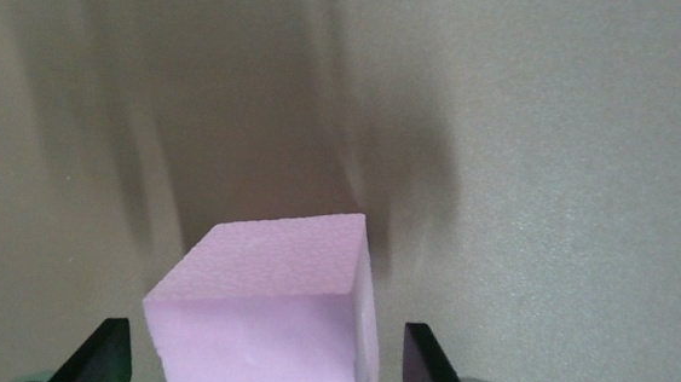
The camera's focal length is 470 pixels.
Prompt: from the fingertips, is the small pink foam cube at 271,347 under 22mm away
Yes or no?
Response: no

